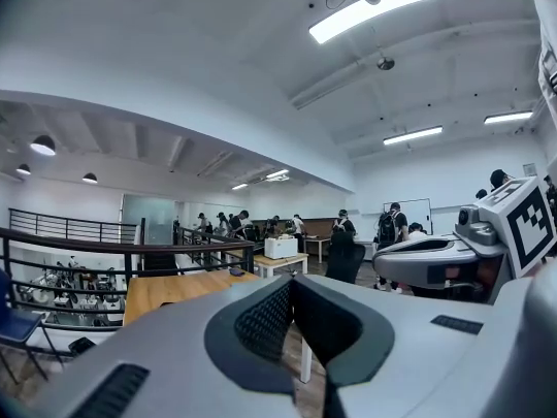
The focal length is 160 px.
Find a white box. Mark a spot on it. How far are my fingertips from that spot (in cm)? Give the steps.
Where the fingertips would meet: pixel (298, 269), depth ≈ 11.0 cm
White box: pixel (277, 249), depth ≈ 202.2 cm
Forward = object depth − fingertip depth = 202.2 − 11.0 = 191.2 cm
Right of the fingertips ≈ -14.3 cm
Down from the fingertips ≈ 63.2 cm
Total distance = √(forward² + right² + down²) = √(191.2² + (-14.3)² + 63.2²) = 201.9 cm
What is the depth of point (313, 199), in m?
5.42
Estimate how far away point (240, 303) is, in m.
0.07
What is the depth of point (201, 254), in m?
3.44
